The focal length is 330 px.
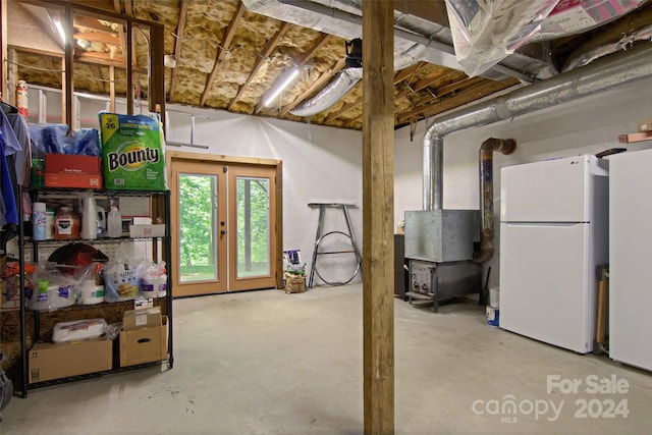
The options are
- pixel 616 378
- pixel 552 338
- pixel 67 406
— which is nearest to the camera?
pixel 67 406

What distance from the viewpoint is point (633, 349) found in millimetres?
2467

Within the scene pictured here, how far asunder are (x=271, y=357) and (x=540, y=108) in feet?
11.6

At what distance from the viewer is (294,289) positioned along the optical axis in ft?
16.8

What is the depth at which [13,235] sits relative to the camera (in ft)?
6.88

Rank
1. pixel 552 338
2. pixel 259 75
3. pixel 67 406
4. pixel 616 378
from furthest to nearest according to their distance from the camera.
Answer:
pixel 259 75 > pixel 552 338 > pixel 616 378 > pixel 67 406

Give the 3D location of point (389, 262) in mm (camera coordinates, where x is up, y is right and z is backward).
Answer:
(-228, 324, -1664)

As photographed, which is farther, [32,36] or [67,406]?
[32,36]

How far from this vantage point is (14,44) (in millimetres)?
2896

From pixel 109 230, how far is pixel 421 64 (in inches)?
137

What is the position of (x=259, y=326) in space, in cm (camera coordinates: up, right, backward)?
(-117, -71, -350)

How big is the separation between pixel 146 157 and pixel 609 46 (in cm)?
393

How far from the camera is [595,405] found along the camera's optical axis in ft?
6.65

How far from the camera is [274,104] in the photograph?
5.02m

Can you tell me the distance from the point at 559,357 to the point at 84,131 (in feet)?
13.6

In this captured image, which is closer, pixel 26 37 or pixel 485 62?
pixel 485 62

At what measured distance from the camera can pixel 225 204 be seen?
5070mm

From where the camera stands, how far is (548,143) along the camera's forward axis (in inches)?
150

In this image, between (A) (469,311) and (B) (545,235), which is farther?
(A) (469,311)

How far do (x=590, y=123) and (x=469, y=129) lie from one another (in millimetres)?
1342

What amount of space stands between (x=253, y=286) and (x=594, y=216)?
440 cm

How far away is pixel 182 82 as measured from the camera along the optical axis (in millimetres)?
4176

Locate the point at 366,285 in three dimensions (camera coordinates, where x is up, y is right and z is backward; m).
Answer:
(-0.35, 0.20, -1.67)
